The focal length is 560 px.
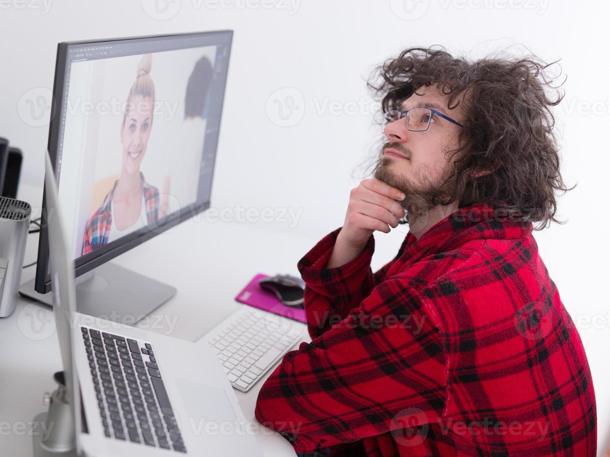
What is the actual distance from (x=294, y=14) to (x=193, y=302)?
0.92 m

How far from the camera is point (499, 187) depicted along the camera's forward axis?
1120mm

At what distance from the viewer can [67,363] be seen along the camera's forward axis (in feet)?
1.94

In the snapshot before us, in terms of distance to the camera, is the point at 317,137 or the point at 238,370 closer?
the point at 238,370

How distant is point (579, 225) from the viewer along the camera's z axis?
1775 mm

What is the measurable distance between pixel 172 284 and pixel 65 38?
2.55 feet

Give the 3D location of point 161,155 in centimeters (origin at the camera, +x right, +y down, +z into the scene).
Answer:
(-28, -14, 111)

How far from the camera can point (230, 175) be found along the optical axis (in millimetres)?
1849

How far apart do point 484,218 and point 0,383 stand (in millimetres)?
843

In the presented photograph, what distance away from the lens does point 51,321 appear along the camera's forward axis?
1.01 metres

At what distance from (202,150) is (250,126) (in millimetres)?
527

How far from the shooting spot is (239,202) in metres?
1.87

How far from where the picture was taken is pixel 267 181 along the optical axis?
72.3 inches

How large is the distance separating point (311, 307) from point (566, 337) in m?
0.49

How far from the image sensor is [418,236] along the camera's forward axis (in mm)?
1268

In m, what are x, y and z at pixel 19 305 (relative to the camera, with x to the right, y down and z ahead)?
(-0.53, 0.14, 1.05)

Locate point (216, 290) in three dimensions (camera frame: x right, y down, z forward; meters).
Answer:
(-0.20, 0.14, 1.30)

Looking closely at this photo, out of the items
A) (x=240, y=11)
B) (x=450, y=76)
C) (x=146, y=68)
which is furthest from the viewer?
(x=240, y=11)

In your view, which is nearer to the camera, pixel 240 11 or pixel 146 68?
pixel 146 68

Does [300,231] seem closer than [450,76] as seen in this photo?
No

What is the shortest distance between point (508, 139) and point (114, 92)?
736mm

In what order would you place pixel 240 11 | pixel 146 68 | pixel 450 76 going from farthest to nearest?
1. pixel 240 11
2. pixel 450 76
3. pixel 146 68

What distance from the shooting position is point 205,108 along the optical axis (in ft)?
4.00
